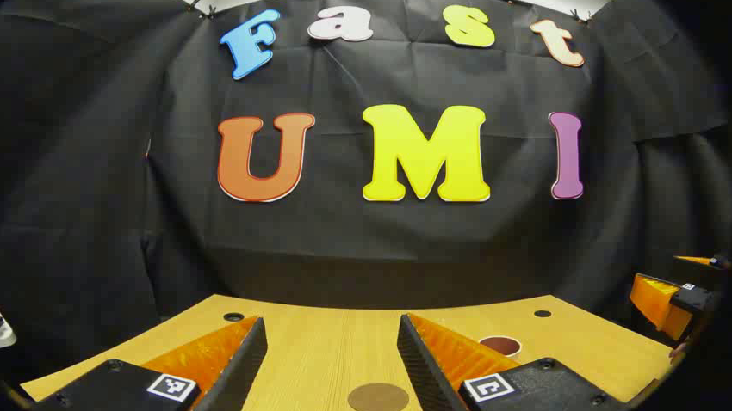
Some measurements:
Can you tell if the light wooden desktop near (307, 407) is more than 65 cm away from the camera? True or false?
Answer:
false
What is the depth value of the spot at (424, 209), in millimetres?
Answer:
The spot at (424, 209) sits about 690 mm away.
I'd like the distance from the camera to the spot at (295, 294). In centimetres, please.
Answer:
Somewhere near 68.0 cm.
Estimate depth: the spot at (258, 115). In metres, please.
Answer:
Roughly 0.700 m from the viewpoint.
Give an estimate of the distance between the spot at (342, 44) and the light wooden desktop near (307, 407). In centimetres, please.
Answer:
Best guess: 98.7 cm.
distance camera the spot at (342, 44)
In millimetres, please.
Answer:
Maybe 710 mm.
